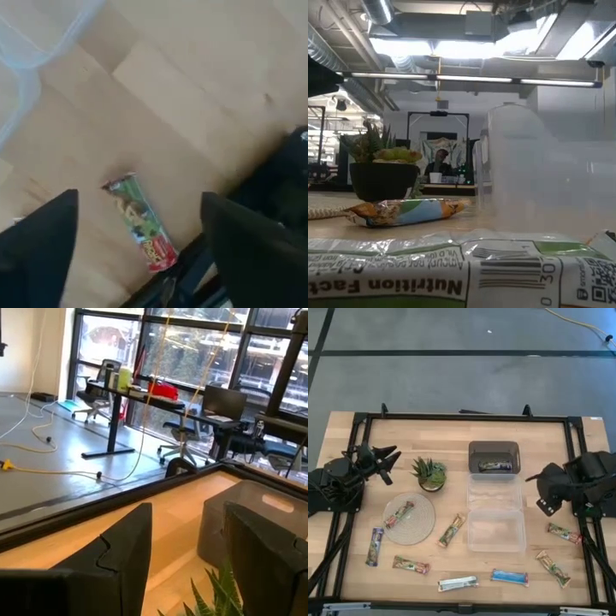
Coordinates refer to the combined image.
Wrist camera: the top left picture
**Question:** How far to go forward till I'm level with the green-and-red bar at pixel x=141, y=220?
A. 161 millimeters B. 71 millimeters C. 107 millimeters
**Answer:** A.

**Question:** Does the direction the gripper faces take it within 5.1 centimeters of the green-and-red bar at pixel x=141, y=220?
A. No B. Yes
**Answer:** A.

